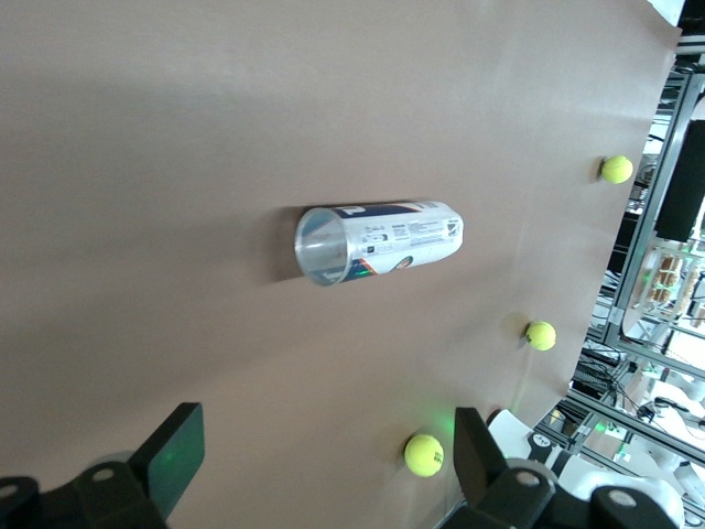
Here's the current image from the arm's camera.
I'd like to know the width of the can at pixel <346, 243>. Use cm. Return JSON. -> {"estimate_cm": 7.3}
I'm curious how wide the tennis ball at pixel <424, 451> is. Use cm. Return JSON. -> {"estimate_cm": 6.6}
Compare the depth of the can at pixel <346, 243> and the tennis ball at pixel <424, 451>; which is closer to the camera? Return JSON. -> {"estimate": "can"}
Estimate, in the real 3D scene, the distance from the can at pixel <346, 243> to the tennis ball at pixel <424, 451>. Use cm. Return JSON. -> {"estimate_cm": 48.3}
